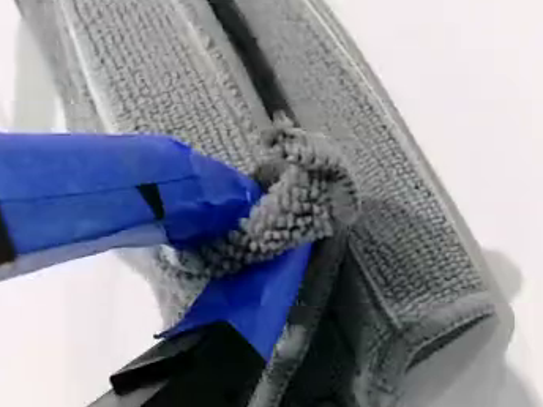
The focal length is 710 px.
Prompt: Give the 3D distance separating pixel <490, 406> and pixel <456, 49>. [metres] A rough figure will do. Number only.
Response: 0.08

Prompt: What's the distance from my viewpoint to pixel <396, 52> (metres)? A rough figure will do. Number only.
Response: 0.18

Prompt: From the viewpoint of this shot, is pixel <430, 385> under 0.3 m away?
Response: Yes.

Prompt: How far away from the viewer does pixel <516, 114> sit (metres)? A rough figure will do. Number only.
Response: 0.16

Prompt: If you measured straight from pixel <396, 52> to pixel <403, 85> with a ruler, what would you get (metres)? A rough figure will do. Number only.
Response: 0.01

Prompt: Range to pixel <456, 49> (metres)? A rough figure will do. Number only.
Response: 0.17

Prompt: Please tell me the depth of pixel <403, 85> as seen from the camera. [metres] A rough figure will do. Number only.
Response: 0.18

